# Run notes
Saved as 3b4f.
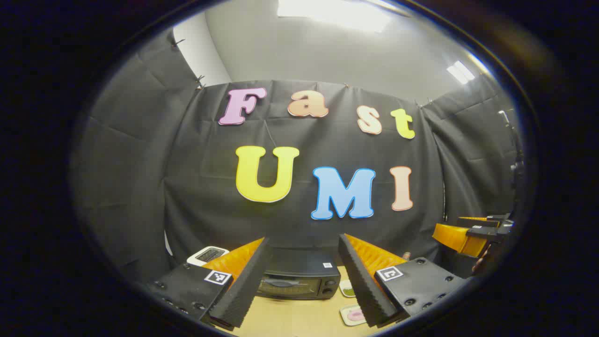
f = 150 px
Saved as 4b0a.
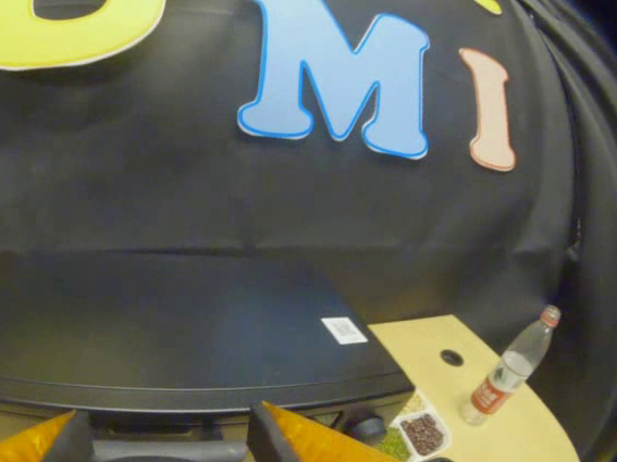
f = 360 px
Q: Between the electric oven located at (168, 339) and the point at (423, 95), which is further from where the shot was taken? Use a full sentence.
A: Of the point at (423, 95) and the electric oven located at (168, 339), the more remote from the camera is the point at (423, 95).
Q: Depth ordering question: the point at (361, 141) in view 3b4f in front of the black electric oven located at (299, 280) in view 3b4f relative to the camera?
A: No.
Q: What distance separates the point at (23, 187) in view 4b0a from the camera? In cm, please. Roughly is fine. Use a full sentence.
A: The point at (23, 187) in view 4b0a sits 34 centimetres from the camera.
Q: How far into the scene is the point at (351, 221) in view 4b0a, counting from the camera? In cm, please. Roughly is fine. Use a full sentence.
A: The point at (351, 221) in view 4b0a is at a depth of 58 centimetres.
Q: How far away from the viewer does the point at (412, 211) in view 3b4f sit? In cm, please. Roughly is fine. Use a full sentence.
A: The point at (412, 211) in view 3b4f appears at a camera distance of 75 centimetres.
